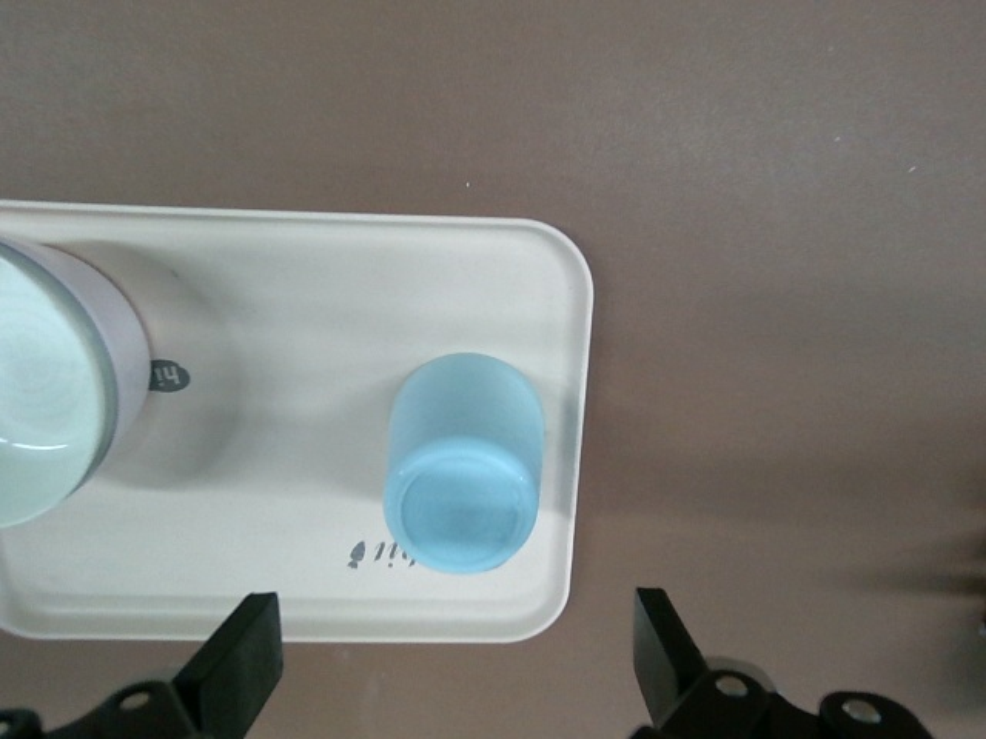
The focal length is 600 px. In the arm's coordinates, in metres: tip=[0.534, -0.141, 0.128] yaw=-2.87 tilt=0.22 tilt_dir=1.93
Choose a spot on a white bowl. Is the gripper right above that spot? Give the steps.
White bowl: pixel (73, 342)
Where the gripper would land: (465, 510)
Gap right in the image ~ -0.143 m
Gap up in the image ~ 0.058 m
Image right, in the arm's axes = (cos(yaw), sin(yaw)) = (cos(-2.87), sin(-2.87)) = (-0.963, -0.268)
Image up, in the arm's axes = (-sin(yaw), cos(yaw)) = (0.268, -0.963)
Move = gap right * image right + gap up * image up = -0.143 * (-0.963, -0.268) + 0.058 * (0.268, -0.963) = (0.153, -0.018) m
New position = tip + move = (0.534, -0.141) + (0.153, -0.018) = (0.687, -0.159) m
Distance to move = sqrt(0.153**2 + (-0.018)**2) = 0.154 m
Lined up (within 0.02 m)? 0.154 >= 0.02, so no
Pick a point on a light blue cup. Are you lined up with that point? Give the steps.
Light blue cup: pixel (467, 419)
Where the gripper would land: (465, 510)
Gap right in the image ~ 0.002 m
Gap up in the image ~ 0.025 m
Image right, in the arm's axes = (cos(yaw), sin(yaw)) = (cos(-2.87), sin(-2.87)) = (-0.963, -0.268)
Image up, in the arm's axes = (-sin(yaw), cos(yaw)) = (0.268, -0.963)
Move = gap right * image right + gap up * image up = 0.002 * (-0.963, -0.268) + 0.025 * (0.268, -0.963) = (0.005, -0.025) m
New position = tip + move = (0.534, -0.141) + (0.005, -0.025) = (0.539, -0.166) m
Distance to move = sqrt(0.005**2 + (-0.025)**2) = 0.025 m
Lined up (within 0.02 m)? 0.025 >= 0.02, so no
